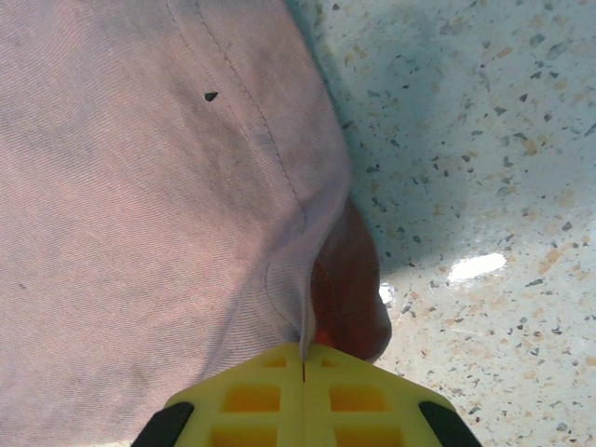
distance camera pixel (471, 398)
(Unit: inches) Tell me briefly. The camera is separated from pixel (471, 398) by 4.8 inches.
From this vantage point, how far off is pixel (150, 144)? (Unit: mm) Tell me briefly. The estimated depth of pixel (150, 144) from the camera is 108 millimeters.
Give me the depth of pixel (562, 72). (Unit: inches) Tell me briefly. The depth of pixel (562, 72) is 3.4 inches.
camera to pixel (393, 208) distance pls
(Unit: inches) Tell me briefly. Pixel (393, 208) sits 4.1 inches from the camera.
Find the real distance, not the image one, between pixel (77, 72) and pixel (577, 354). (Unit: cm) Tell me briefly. The straight-line distance between pixel (77, 72) and pixel (577, 354) is 17.0 centimeters.
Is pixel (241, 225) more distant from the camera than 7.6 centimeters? Yes.
